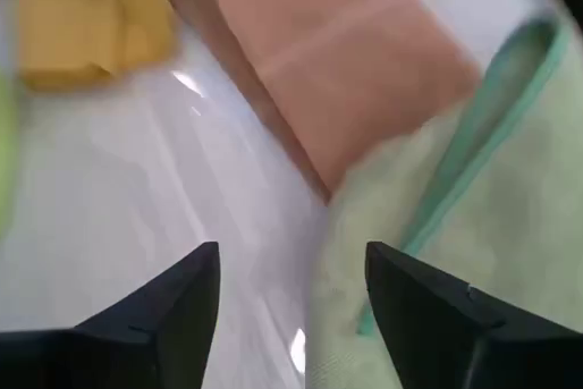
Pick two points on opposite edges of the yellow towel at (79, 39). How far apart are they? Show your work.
Actual size ≈ 12.1 cm
Edges: (19, 39), (174, 39)
Size in the image = 174 - 19 = 155 px
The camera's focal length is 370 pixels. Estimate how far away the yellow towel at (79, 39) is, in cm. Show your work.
Distance = focal length · actual size / size in the image = 370 · 12.1 / 155 = 28.9 cm
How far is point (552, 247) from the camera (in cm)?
24.7
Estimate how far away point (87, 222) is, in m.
0.29
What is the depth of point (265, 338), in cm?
26.3
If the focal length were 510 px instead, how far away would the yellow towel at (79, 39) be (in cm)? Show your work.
Distance = focal length · actual size / size in the image = 510 · 12.1 / 155 = 39.8 cm
